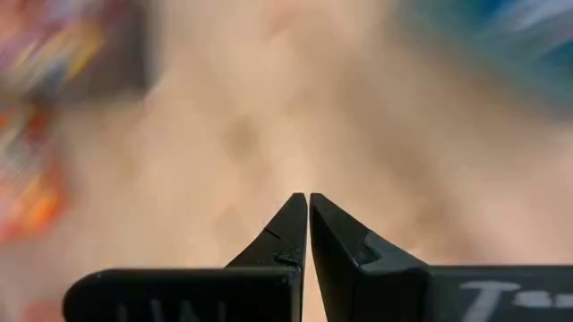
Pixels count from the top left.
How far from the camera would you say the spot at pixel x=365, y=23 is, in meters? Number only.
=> 0.239
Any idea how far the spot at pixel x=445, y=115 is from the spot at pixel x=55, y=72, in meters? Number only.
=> 0.380
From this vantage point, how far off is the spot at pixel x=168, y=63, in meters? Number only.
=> 0.284
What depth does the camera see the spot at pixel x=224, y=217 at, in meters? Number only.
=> 0.264
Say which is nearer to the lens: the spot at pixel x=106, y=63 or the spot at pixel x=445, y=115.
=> spot at pixel x=445, y=115
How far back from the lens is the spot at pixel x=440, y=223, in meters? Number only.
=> 0.222
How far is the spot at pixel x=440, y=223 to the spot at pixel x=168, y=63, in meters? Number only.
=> 0.277
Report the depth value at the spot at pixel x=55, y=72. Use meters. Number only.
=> 0.310
